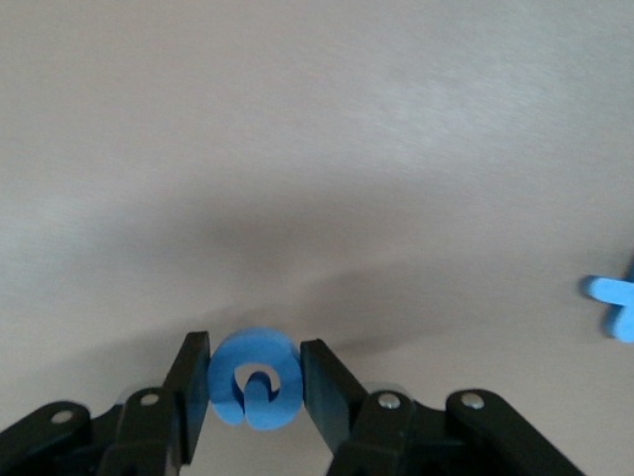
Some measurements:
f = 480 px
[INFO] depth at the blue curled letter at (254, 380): 14.4 cm
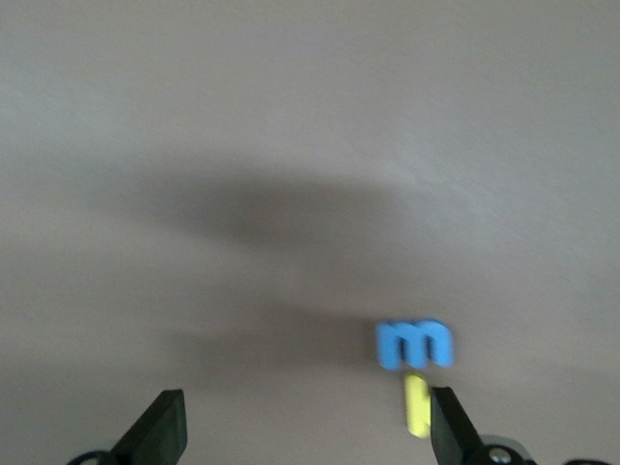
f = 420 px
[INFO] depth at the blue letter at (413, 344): 21.3 cm
